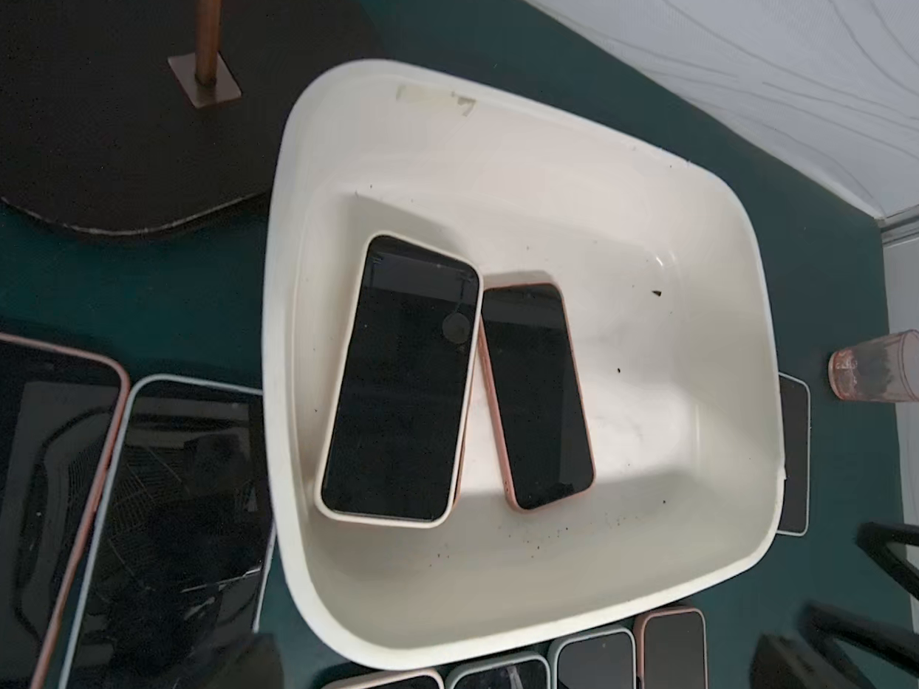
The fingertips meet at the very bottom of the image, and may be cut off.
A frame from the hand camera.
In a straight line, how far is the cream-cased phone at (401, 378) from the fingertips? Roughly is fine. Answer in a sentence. The gap is 20 centimeters.
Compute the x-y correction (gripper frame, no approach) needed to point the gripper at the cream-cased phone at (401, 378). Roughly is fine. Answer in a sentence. You'd move 6 centimeters left and 3 centimeters down.
